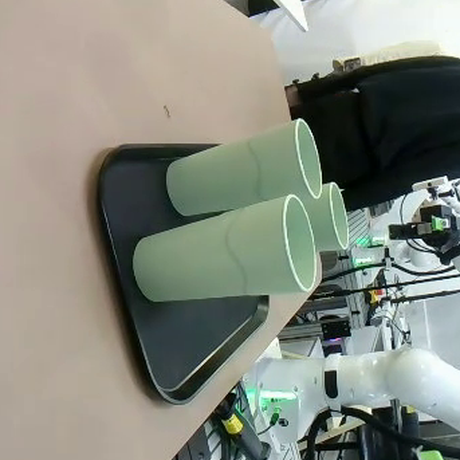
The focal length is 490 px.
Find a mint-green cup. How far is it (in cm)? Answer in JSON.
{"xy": [272, 165], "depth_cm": 46.7}
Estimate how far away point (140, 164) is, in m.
0.47
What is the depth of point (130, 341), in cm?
43.1
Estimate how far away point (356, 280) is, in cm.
254.2
